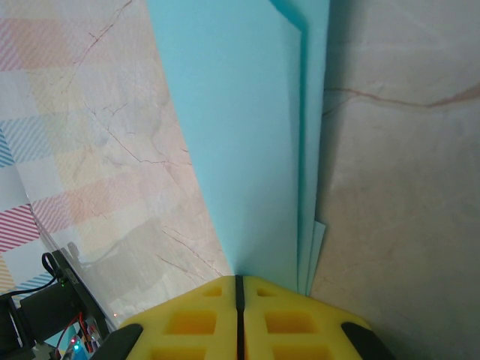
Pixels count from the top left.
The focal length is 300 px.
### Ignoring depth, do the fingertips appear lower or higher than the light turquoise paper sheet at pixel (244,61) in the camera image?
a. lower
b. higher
a

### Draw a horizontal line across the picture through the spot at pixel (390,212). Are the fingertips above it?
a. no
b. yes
a

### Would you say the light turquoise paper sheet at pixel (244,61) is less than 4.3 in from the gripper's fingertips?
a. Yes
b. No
a

